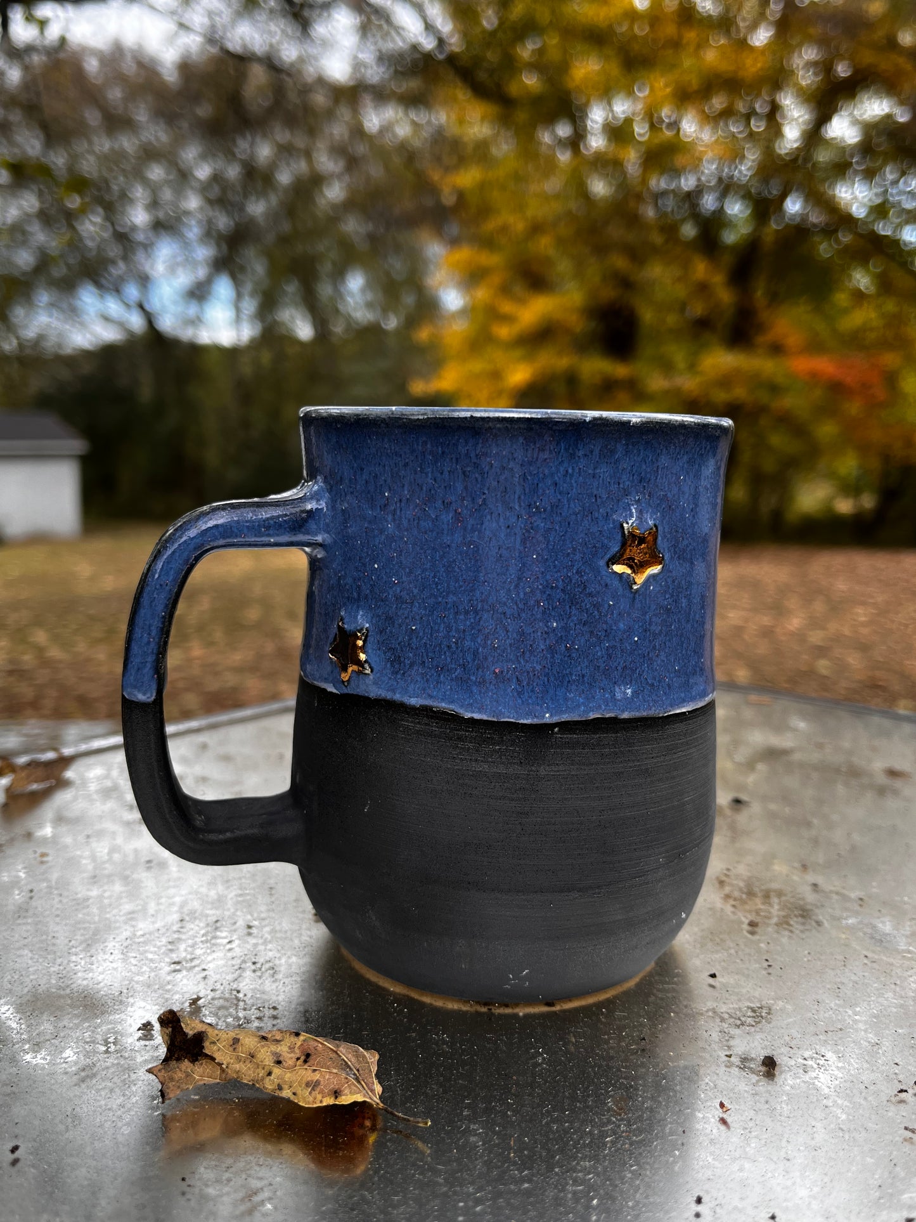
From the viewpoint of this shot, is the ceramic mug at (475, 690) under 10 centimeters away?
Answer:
No
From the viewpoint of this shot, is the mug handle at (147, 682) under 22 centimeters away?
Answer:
No
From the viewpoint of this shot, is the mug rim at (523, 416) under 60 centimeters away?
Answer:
Yes
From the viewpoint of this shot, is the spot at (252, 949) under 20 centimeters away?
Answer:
No
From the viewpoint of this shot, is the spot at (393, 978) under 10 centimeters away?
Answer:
No
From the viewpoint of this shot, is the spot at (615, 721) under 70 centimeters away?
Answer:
Yes
